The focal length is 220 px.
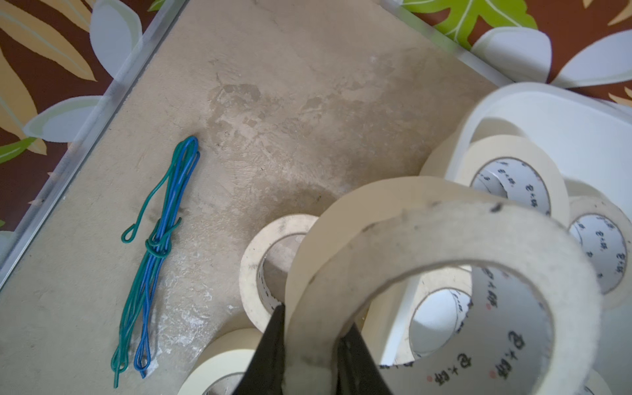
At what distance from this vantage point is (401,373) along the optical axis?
11.7 centimetres

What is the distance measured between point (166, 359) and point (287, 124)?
0.259 meters

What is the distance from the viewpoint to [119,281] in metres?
0.223

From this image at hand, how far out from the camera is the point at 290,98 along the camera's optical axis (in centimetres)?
25.2

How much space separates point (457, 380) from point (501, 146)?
0.580 feet

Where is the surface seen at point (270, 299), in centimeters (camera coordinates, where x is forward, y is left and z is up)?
(22.0, 4.3, -9.8)

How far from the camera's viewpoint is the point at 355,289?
0.216ft

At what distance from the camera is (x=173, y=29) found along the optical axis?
0.243m

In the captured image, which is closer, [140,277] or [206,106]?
[140,277]

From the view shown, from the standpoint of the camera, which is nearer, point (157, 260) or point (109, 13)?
point (157, 260)

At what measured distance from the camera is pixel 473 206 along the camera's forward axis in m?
0.064

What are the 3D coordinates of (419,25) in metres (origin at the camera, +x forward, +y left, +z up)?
(0.291, -0.139, 0.208)

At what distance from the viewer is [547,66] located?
10.65 inches

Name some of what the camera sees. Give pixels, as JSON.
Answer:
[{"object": "green-blue wire", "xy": [161, 239]}]

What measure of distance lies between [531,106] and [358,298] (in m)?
0.236

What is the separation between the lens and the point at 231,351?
19.5 centimetres

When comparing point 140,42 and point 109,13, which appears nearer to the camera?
point 109,13

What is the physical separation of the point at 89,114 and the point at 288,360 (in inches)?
13.83
